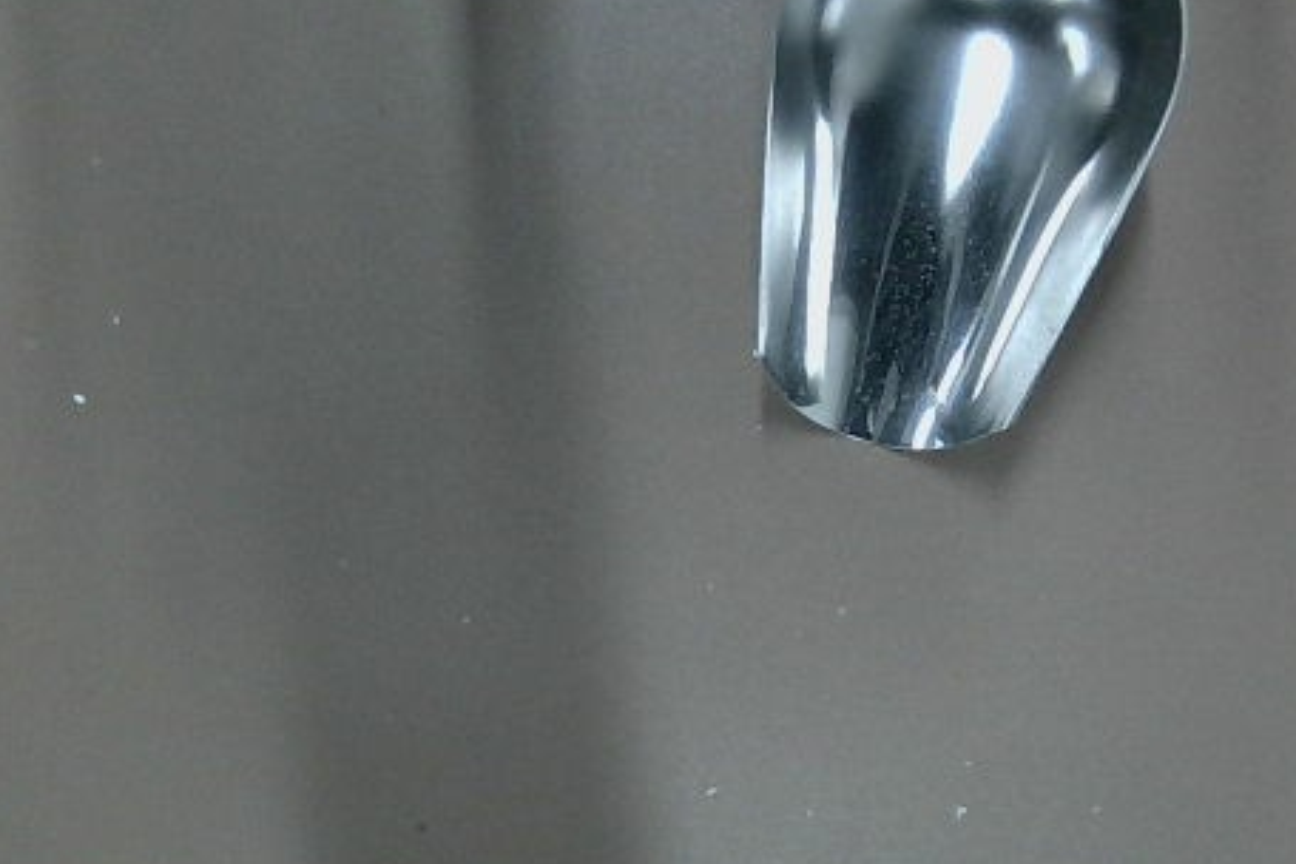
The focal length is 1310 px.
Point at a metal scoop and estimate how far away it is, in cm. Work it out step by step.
Location: (984, 12)
Edges: (772, 132), (1146, 161)
Size in the image = sqrt((1146 - 772)^2 + (161 - 132)^2) = 375 px
True size ≈ 9.3 cm
Distance = focal length * true size / size in the image = 1310 * 9.3 / 375 = 32.5 cm
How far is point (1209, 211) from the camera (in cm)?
35.1
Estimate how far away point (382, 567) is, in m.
0.35
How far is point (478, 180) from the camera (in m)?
0.35
